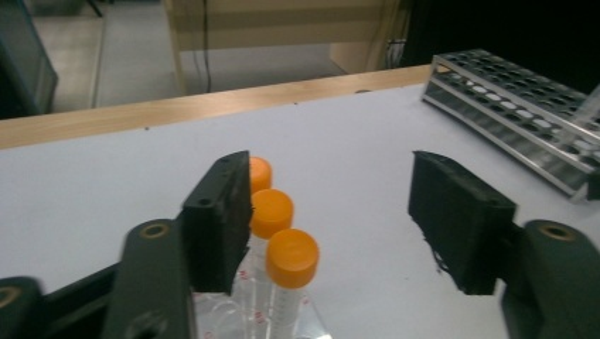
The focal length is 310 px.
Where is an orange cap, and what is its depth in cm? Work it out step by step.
Pixel: (292, 250)
Opposite edges: (292, 229), (292, 288)
Apparent size = 288 - 229 = 59 px
True size ~ 2.2 cm
Distance from the camera = focal length * true size / apparent size = 310 * 2.2 / 59 = 11.6 cm
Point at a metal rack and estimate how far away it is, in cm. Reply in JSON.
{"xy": [503, 115], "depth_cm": 38.3}
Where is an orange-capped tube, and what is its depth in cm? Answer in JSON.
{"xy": [261, 173], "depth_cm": 15.0}
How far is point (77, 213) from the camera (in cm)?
26.6
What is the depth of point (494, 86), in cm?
37.7
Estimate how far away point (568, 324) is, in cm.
4.8
